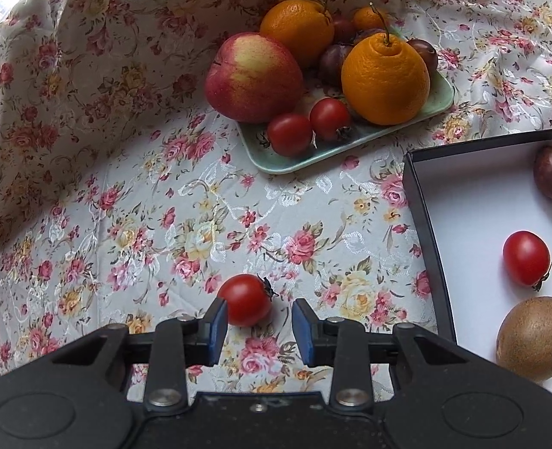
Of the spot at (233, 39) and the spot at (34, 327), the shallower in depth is the spot at (233, 39).
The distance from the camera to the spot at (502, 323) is 155 millimetres.
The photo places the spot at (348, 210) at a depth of 223 millimetres.
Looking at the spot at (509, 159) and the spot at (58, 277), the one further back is the spot at (58, 277).
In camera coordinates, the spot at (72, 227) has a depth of 284 millimetres.
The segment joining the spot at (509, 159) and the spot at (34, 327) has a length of 460 millimetres.
